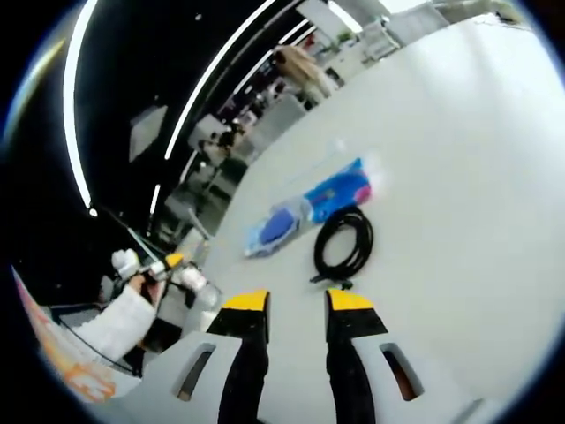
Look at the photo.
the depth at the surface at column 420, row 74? Roughly 335 mm.
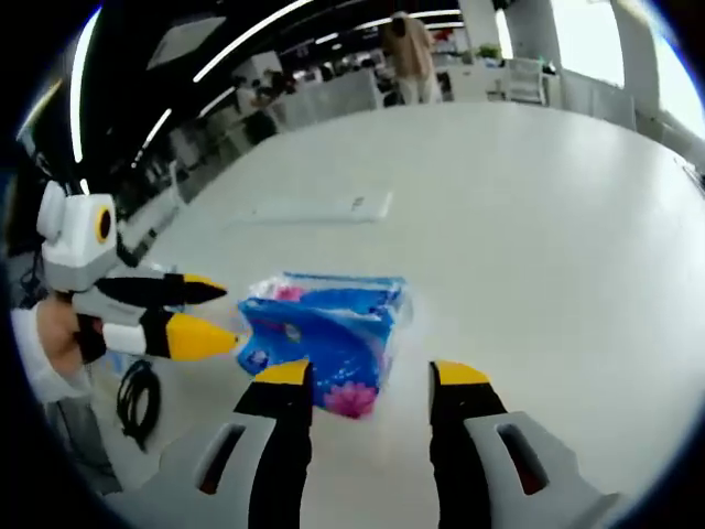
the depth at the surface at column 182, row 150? Roughly 3110 mm.
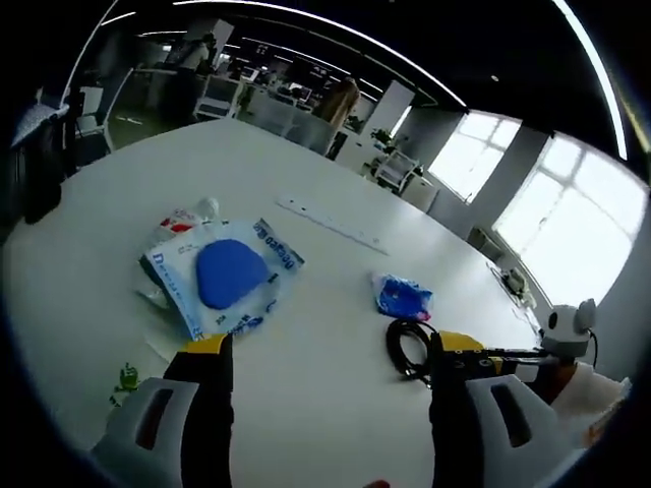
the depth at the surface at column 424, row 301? Roughly 396 mm.
